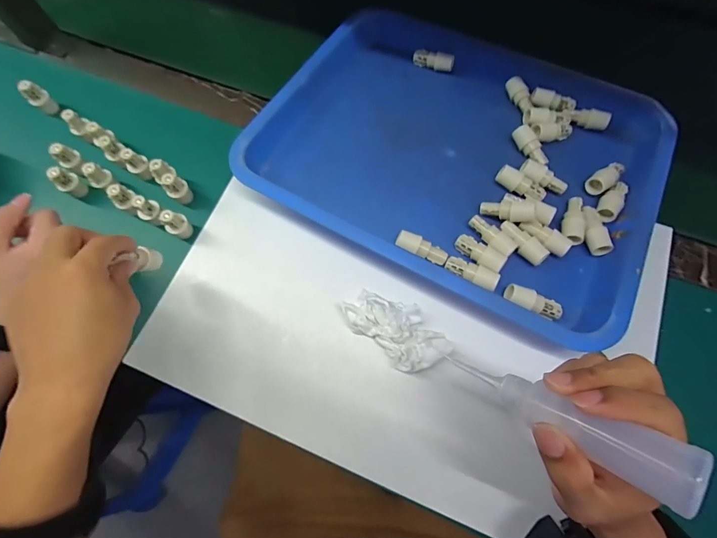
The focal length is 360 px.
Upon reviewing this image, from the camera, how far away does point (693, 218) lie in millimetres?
769

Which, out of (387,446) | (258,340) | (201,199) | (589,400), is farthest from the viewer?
(201,199)

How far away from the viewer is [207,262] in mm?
405

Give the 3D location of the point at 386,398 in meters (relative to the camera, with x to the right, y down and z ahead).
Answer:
(0.027, 0.128, 0.363)

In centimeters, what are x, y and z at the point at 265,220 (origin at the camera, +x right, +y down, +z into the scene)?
(-10.8, -5.7, 41.4)

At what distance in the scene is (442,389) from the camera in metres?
0.355

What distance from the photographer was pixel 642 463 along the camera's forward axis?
17.3 centimetres

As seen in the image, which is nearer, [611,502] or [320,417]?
[611,502]

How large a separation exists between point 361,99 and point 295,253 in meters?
0.221

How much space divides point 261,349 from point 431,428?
18.9 cm

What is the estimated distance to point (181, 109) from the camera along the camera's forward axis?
18.58 inches

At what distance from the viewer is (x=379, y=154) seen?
0.438 metres

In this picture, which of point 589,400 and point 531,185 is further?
point 531,185

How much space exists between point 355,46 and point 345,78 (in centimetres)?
5.8

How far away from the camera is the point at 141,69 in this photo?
0.498m

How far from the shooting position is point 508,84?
459mm

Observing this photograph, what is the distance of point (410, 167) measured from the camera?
434 millimetres

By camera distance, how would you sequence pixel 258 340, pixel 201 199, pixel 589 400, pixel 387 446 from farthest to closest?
pixel 201 199, pixel 258 340, pixel 387 446, pixel 589 400

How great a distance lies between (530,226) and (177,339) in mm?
393

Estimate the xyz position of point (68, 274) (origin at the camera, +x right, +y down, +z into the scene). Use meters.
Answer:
(-0.191, 0.003, 0.238)

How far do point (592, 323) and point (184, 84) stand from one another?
572 millimetres

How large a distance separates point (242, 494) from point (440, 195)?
458mm

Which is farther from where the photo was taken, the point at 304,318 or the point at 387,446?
the point at 304,318
